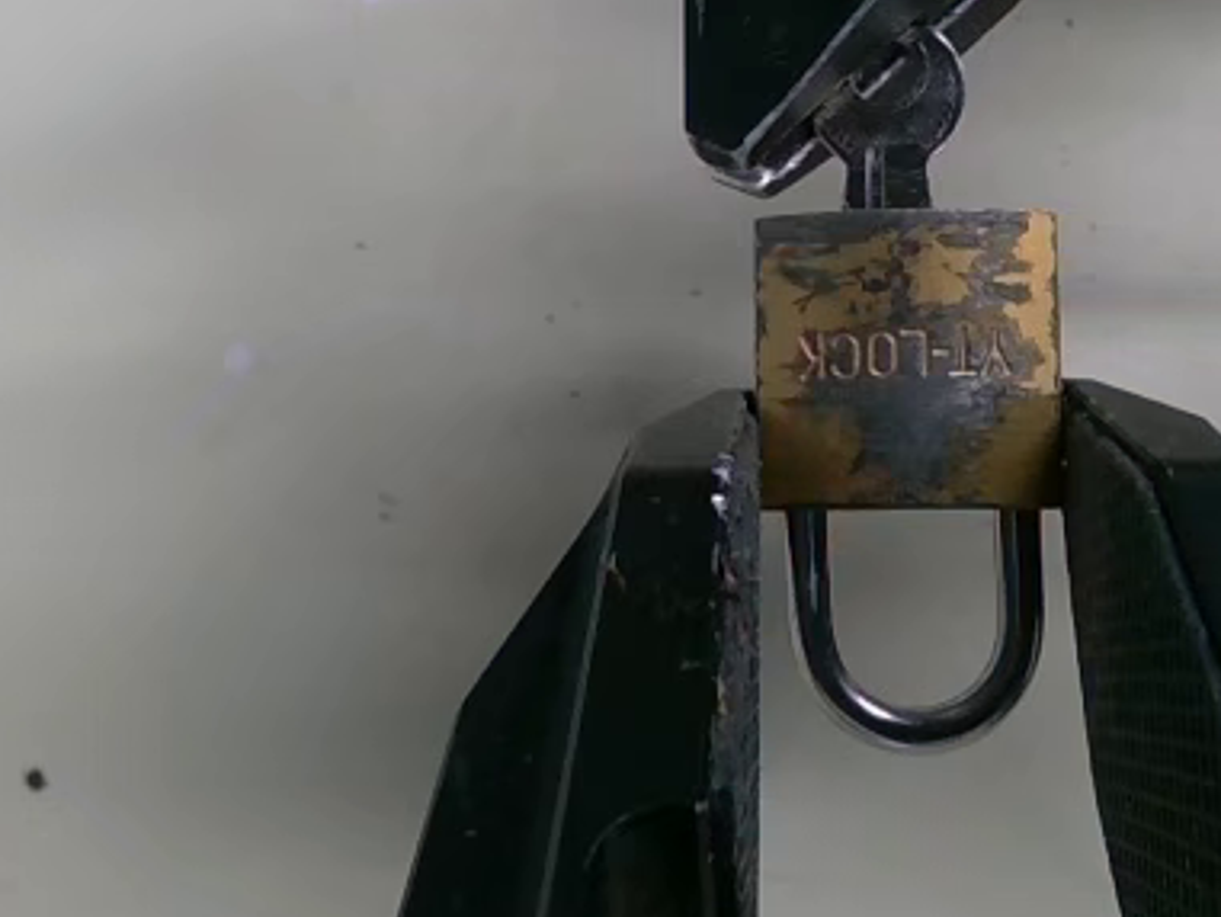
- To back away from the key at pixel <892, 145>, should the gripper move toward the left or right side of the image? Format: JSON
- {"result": "left"}
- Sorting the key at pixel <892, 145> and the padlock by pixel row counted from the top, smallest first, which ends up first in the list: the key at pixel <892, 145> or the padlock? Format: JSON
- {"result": "the key"}
